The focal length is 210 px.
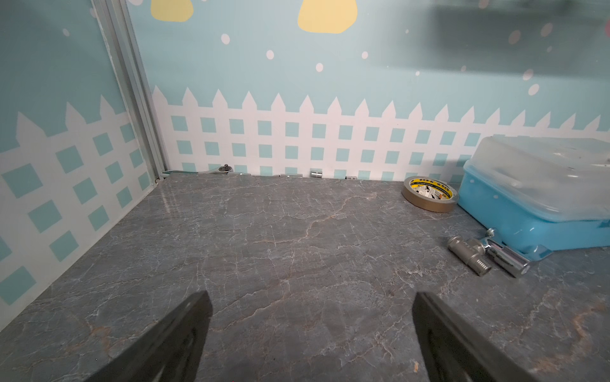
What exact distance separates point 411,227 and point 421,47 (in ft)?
1.067

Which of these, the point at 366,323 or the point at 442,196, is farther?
the point at 442,196

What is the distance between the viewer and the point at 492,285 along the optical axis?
10.82 inches

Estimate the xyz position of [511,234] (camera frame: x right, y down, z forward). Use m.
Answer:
(0.309, 0.071, 0.325)

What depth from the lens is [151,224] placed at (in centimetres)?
33.0

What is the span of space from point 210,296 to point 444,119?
0.544 meters

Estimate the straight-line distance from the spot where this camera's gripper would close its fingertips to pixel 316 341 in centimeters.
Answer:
14.8

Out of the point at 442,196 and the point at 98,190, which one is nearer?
the point at 98,190

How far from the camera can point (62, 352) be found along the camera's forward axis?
7.49 inches

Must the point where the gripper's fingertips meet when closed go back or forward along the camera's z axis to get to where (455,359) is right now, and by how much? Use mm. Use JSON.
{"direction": "back", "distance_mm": 26}

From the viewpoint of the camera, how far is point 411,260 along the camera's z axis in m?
0.302

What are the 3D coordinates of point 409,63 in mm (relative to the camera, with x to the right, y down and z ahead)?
(202, -228, 427)

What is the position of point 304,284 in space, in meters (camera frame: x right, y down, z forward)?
(-0.005, 0.114, 0.262)

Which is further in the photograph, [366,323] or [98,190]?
[98,190]

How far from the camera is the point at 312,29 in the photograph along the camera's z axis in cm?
39.5

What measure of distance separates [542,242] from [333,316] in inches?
12.65

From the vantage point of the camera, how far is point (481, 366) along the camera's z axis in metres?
0.059

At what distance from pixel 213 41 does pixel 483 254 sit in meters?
0.551

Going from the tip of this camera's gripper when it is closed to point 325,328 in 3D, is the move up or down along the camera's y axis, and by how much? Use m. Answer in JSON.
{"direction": "down", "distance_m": 0.088}

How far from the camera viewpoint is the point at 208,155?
0.496m

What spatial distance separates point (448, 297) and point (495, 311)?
4.9 cm

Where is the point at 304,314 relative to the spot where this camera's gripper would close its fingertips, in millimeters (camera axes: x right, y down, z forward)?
(-4, 80, 136)

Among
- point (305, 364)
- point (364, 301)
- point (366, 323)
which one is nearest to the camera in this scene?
point (305, 364)

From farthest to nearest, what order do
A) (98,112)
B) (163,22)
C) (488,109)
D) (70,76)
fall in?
(488,109) → (163,22) → (98,112) → (70,76)

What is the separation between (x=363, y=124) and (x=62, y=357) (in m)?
0.522

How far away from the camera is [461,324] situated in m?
0.072

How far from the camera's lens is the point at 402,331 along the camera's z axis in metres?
0.222
